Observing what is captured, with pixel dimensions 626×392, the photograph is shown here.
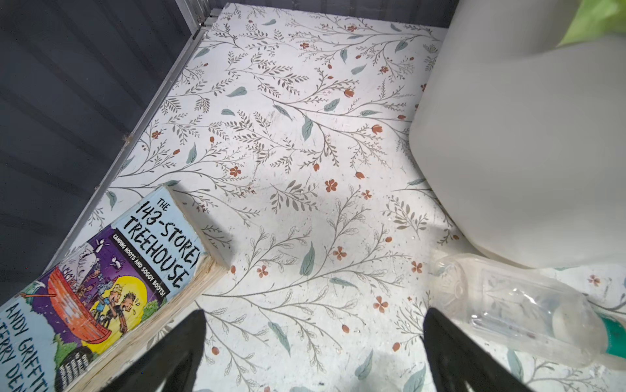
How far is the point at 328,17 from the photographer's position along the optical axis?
41.0 centimetres

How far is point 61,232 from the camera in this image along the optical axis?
31.0 cm

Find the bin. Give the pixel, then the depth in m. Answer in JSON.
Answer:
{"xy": [525, 135], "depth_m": 0.137}

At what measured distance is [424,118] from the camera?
0.747 feet

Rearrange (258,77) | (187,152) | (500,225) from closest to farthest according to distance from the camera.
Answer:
1. (500,225)
2. (187,152)
3. (258,77)

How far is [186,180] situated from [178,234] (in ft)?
0.27

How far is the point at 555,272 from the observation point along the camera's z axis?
0.23 metres

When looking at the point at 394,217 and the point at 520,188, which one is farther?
the point at 394,217

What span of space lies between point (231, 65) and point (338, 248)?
0.33 metres

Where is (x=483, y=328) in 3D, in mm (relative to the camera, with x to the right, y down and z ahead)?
(127, 92, 163)

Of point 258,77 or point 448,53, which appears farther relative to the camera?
point 258,77

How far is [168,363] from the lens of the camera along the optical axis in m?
0.07

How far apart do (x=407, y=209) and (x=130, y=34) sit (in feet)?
1.62

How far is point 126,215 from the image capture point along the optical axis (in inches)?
9.85

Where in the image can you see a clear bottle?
[529, 312]

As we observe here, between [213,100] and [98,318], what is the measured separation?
28.3 centimetres

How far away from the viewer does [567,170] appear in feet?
0.41

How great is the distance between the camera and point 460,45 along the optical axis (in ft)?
0.53

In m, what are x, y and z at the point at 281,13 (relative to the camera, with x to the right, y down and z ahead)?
(-0.060, -0.325, 0.419)

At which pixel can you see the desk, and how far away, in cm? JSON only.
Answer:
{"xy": [287, 169], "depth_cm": 28.9}

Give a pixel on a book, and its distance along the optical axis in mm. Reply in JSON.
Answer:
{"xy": [112, 271], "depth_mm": 222}
